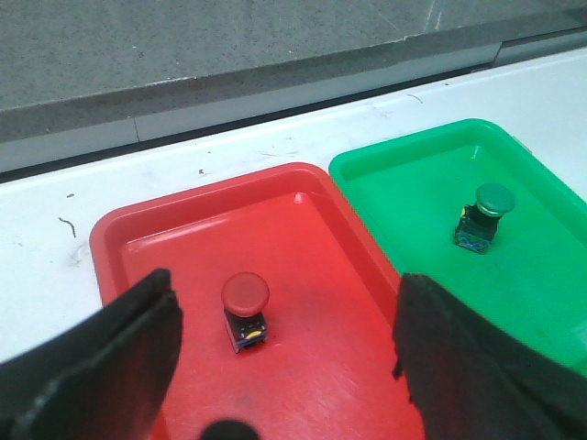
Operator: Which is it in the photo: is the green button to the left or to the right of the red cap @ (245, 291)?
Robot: right
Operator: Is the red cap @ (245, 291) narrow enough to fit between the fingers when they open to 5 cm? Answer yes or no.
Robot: yes
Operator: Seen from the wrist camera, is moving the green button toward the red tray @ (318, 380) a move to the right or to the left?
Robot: left
